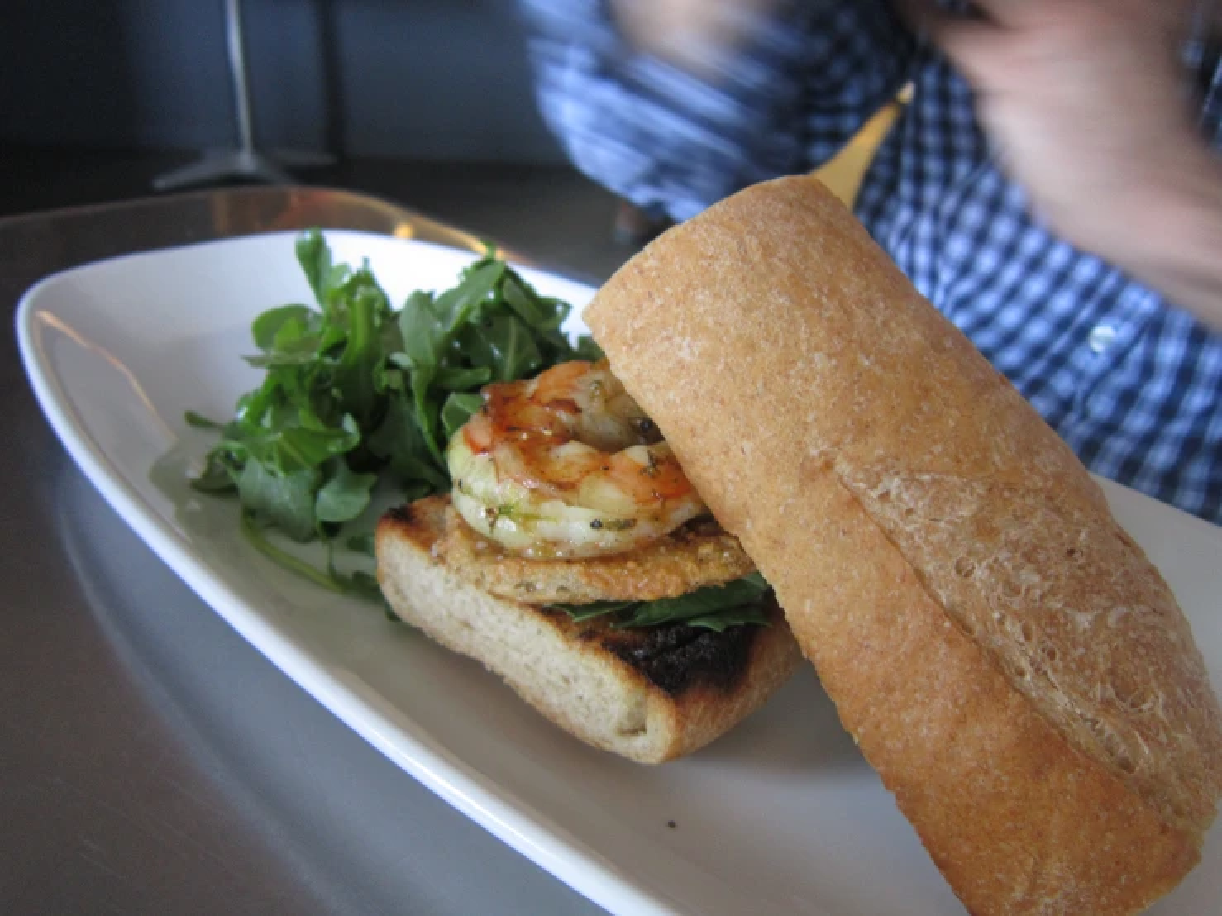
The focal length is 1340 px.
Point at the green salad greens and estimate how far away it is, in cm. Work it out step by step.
Pixel: (379, 404)
Edge pixels: (190, 424), (597, 354)
Size in pixels = √((597 − 190)² + (424 − 354)²) = 413 px
Physical size ≈ 11.3 cm
Distance from the camera = focal length × physical size / size in pixels = 1340 × 11.3 / 413 = 36.7 cm
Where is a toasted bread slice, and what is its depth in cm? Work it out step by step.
Pixel: (589, 655)
Edge pixels: (377, 569), (751, 711)
Size in pixels = √((751 − 377)² + (711 − 569)²) = 400 px
Physical size ≈ 8.8 cm
Distance from the camera = focal length × physical size / size in pixels = 1340 × 8.8 / 400 = 29.5 cm
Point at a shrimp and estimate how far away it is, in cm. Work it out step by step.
Pixel: (566, 467)
Edge pixels: (450, 443), (698, 496)
Size in pixels = √((698 − 450)² + (496 − 443)²) = 254 px
Physical size ≈ 5.7 cm
Distance from the camera = focal length × physical size / size in pixels = 1340 × 5.7 / 254 = 30.1 cm
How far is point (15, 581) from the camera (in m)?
0.31
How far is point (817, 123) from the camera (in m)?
0.46
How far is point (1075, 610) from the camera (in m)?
0.26
